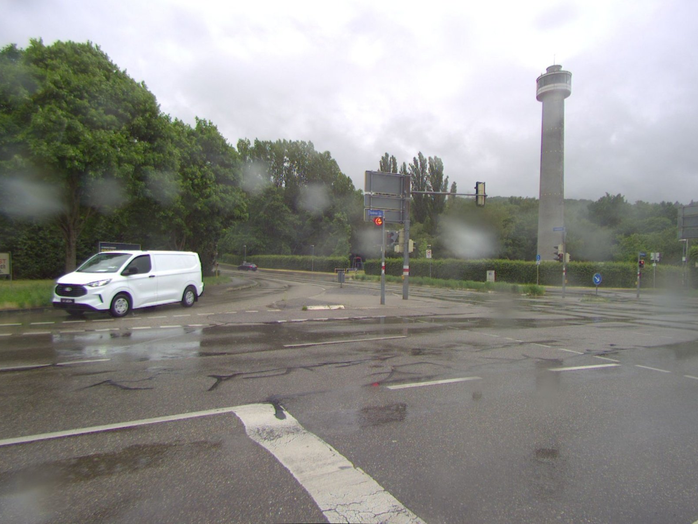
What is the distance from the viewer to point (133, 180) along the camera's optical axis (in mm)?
19919

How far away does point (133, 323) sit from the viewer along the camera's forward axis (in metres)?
10.4

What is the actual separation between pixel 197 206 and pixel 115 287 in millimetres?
15764

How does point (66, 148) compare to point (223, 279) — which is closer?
point (66, 148)

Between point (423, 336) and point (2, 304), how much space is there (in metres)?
12.7

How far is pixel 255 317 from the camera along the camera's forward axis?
12153mm

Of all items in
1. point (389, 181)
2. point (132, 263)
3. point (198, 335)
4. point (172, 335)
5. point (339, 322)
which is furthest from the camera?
point (389, 181)

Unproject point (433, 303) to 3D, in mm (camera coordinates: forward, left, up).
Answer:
(17442, -3386, -1603)

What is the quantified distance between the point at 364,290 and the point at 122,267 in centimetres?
1290

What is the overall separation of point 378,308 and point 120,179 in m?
13.5

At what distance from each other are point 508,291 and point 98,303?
26.5m

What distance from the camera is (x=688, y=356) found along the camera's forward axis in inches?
309

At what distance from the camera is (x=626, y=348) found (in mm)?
8345

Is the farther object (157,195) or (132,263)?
(157,195)

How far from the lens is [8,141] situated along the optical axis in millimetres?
17140

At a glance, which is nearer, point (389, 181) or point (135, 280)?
point (135, 280)

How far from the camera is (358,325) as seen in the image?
35.7 ft

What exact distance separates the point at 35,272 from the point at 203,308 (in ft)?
101

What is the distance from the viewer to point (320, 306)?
14.7 meters

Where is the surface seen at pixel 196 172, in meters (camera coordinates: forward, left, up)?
(27.78, 10.06, 5.65)

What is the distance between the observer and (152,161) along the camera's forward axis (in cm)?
2265

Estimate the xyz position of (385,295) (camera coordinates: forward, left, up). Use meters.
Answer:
(21.07, -1.79, -1.56)

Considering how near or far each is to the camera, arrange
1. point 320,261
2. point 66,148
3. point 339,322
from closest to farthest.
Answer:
point 339,322
point 66,148
point 320,261
